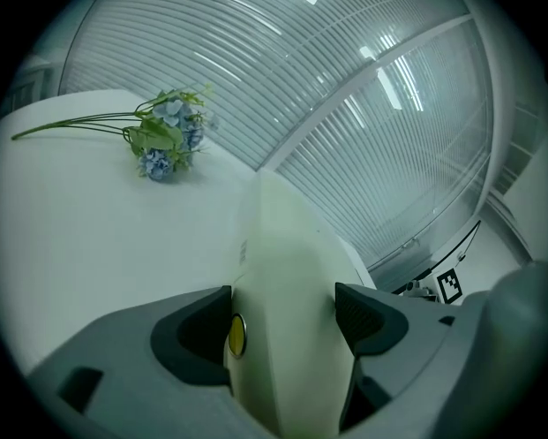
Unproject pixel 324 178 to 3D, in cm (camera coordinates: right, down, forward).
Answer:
(17.8, -14.5, 44.4)

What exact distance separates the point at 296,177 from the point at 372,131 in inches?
12.08

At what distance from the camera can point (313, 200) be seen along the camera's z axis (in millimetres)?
499

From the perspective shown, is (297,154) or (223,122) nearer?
(223,122)

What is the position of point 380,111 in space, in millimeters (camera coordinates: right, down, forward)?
(338, -347, 282)

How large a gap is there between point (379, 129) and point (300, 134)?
28.8cm

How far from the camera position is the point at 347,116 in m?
0.31

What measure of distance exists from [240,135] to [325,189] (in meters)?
0.34

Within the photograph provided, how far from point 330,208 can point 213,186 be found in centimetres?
46.1

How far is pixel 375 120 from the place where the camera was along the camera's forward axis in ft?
0.99

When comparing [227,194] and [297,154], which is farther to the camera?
[297,154]

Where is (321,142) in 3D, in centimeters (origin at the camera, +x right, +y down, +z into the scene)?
(14.6, -23.9, 36.6)

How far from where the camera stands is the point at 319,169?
42.0 centimetres

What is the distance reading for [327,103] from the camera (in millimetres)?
262

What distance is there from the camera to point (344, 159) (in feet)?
1.31

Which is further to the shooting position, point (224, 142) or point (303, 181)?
point (303, 181)

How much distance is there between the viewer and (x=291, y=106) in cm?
28.5

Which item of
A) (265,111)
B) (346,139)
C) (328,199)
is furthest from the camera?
(328,199)

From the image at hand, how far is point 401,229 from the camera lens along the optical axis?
26.09 inches

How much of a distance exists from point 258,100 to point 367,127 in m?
0.34

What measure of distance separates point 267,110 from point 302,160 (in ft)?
0.58

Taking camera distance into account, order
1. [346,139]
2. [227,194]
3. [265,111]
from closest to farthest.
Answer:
[227,194]
[265,111]
[346,139]

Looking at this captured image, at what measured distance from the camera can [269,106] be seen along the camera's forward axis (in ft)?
0.93
